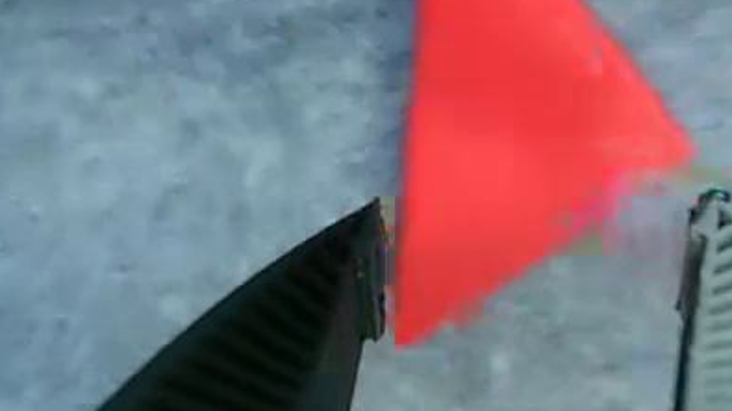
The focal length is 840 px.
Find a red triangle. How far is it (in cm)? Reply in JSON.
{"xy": [532, 112], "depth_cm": 14.0}
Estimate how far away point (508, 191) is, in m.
0.147
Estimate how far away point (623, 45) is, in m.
0.137
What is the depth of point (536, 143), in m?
0.143
